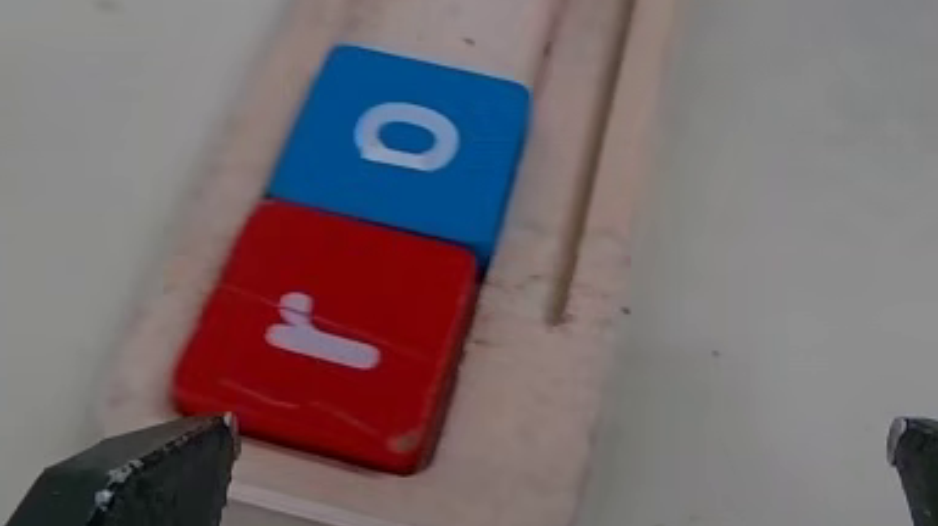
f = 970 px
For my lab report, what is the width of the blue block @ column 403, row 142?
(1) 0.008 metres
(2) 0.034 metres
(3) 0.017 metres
2
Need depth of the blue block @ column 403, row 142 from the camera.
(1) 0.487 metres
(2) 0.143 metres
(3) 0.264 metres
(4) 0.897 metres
2
